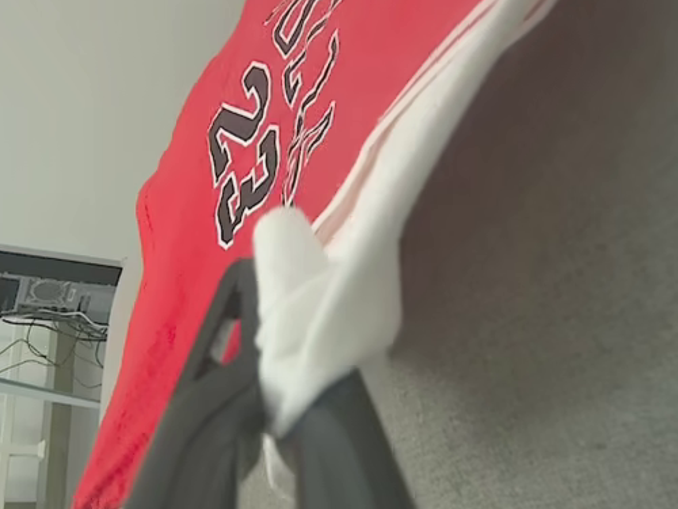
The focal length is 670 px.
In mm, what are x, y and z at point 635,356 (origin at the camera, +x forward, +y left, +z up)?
(151, -62, -21)

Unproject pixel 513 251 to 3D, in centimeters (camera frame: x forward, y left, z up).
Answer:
(18.5, -4.6, 0.1)

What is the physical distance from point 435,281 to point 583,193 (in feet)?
0.187

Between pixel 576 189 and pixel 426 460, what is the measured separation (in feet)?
0.297

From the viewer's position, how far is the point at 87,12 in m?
0.720

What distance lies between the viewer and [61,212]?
38.50 inches

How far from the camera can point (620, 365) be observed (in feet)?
0.504

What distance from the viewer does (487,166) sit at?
0.650 ft

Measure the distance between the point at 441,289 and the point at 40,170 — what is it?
0.831 metres

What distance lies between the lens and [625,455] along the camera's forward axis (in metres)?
0.150

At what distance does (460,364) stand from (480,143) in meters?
0.065

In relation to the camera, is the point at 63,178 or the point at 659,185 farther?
the point at 63,178

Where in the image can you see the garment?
(332, 79)

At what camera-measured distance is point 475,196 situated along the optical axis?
7.94 inches

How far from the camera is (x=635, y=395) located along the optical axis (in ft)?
0.490

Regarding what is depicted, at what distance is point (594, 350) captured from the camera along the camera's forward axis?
0.523ft
